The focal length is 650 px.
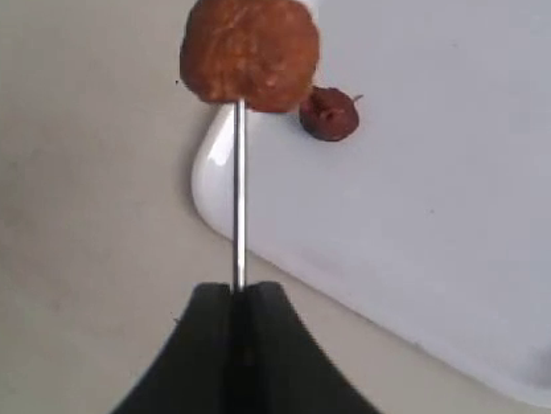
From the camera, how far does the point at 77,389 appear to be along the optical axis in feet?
1.085

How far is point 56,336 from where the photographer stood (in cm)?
34.5

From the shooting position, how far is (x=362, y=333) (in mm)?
273

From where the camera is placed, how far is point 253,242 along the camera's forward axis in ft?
0.987

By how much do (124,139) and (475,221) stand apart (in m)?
0.191

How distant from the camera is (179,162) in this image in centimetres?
33.5

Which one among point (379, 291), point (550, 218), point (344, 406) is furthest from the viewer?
point (379, 291)

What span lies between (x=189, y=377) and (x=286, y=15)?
55 millimetres

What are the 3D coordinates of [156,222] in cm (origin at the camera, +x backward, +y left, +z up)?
(-33.3, 6.1, -0.8)

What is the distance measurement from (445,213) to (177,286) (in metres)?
0.131

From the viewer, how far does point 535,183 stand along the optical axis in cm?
25.7

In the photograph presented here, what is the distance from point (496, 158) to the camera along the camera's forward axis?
0.870 ft

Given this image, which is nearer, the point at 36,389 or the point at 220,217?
the point at 220,217

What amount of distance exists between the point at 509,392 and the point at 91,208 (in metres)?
0.223

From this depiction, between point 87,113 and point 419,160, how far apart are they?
0.651 feet

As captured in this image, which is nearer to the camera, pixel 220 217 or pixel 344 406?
pixel 344 406

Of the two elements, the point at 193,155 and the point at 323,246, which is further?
the point at 193,155

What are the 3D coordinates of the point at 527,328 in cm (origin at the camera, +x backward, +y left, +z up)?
(-24.8, -9.0, -4.3)

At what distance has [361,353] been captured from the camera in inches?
10.70

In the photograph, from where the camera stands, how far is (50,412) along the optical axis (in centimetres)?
33.5

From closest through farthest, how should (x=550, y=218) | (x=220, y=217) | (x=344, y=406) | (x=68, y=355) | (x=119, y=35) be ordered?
(x=344, y=406), (x=550, y=218), (x=220, y=217), (x=68, y=355), (x=119, y=35)

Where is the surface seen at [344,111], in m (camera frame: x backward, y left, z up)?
(-0.278, -0.029, 0.041)

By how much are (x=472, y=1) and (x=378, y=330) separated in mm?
145
